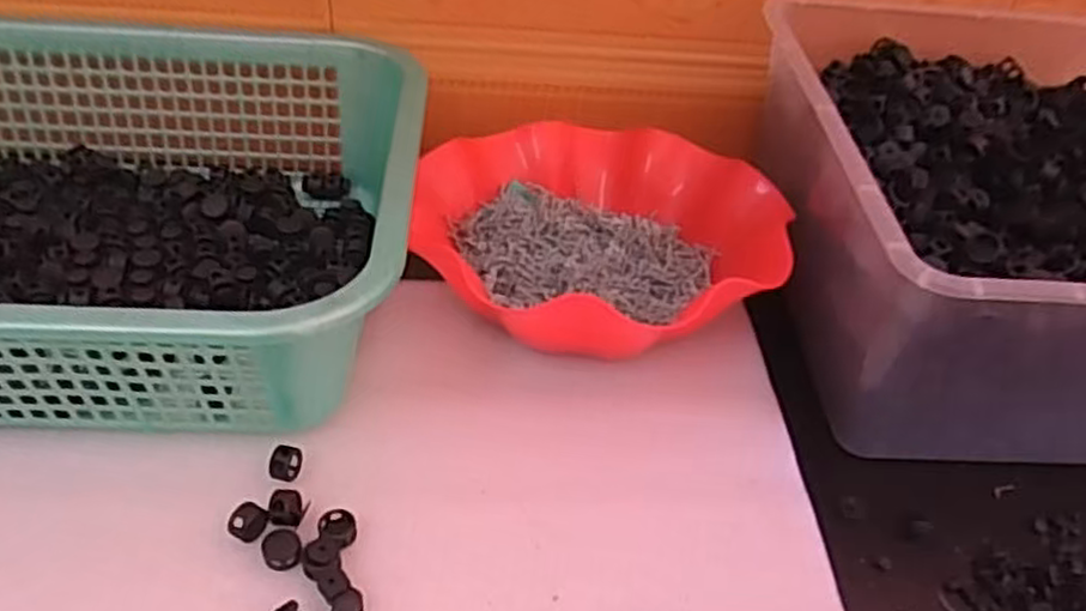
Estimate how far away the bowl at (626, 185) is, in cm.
51.1
